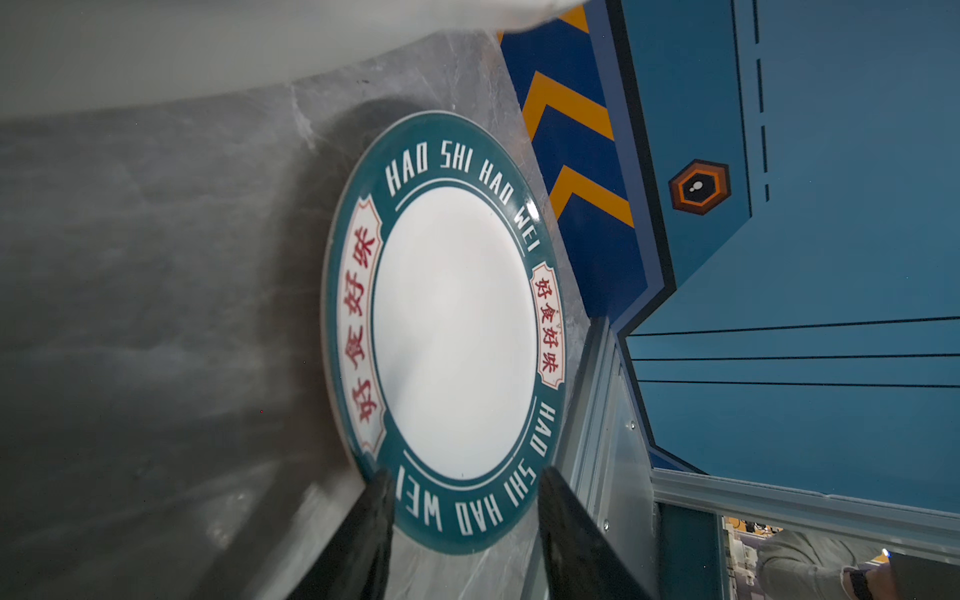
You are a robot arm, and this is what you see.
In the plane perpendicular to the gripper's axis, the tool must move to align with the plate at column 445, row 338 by 0.9 centimetres left and 0.2 centimetres up.
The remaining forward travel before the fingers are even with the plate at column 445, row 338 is 6.8 centimetres.
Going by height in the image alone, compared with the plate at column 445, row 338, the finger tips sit lower.
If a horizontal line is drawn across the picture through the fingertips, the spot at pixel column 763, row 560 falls below it.
